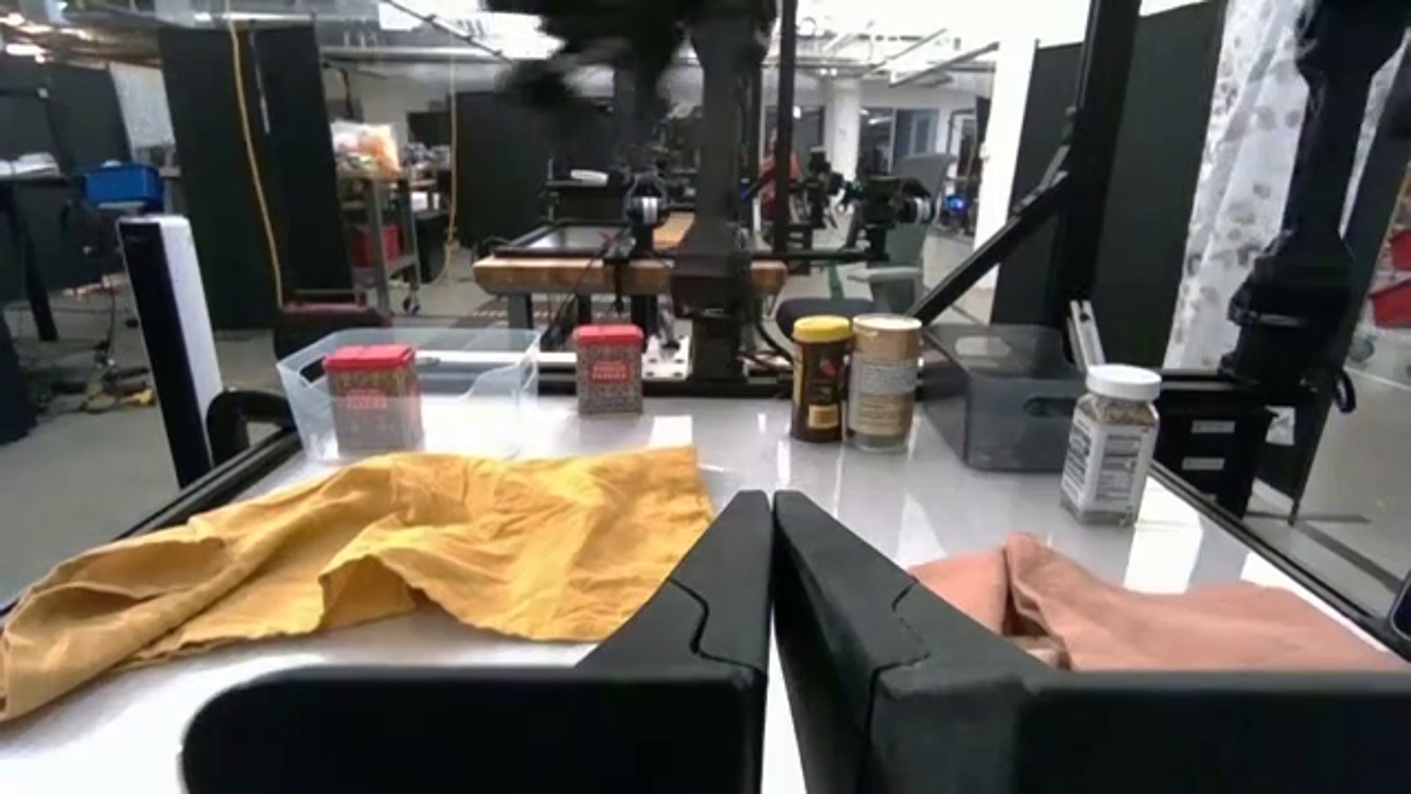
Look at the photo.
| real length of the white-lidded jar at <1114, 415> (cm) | 11.2 |
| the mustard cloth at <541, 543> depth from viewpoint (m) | 0.456 |
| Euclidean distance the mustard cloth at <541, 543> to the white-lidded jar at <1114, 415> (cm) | 38.9 |
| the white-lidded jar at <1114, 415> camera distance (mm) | 477 |
